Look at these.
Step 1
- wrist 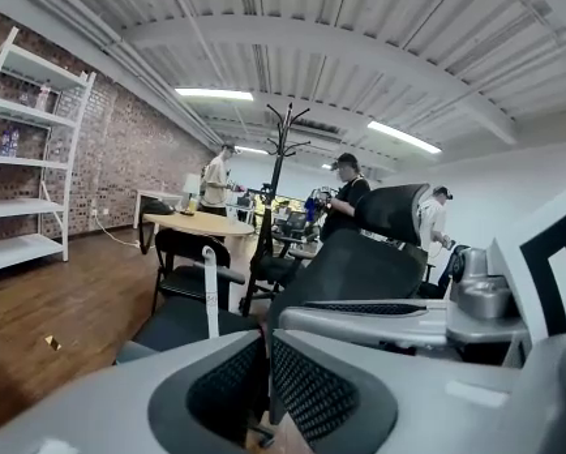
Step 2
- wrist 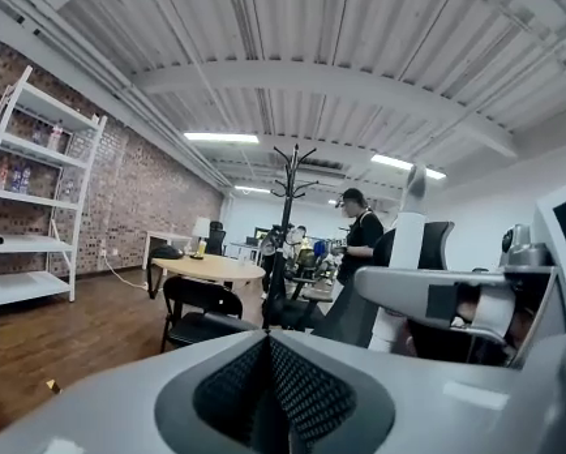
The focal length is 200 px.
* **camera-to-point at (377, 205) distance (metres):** 5.30
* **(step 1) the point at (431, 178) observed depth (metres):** 3.76
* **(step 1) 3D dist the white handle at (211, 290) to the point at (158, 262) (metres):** 2.22
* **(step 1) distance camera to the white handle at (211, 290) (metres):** 0.37
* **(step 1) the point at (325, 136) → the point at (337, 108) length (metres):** 0.89
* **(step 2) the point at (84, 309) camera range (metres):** 1.24
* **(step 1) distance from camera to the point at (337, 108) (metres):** 3.17
